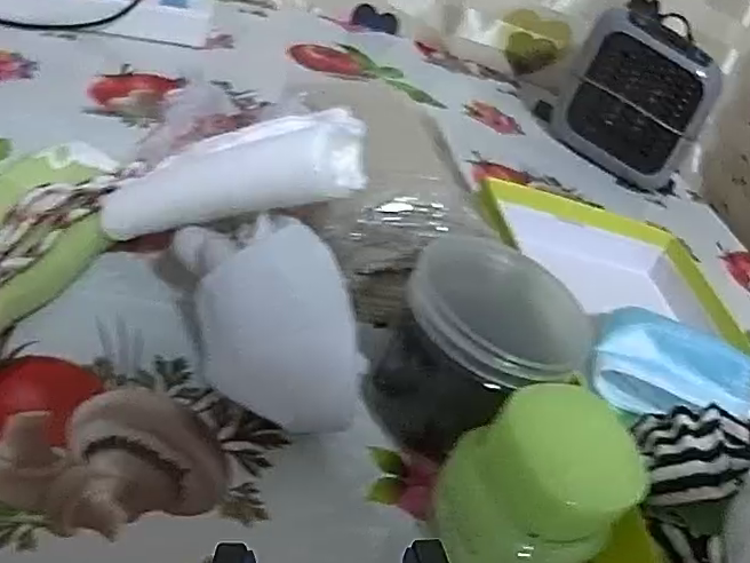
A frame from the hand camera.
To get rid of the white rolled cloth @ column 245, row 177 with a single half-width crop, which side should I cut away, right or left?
Left.
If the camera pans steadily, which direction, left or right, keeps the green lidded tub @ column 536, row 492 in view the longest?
Right.
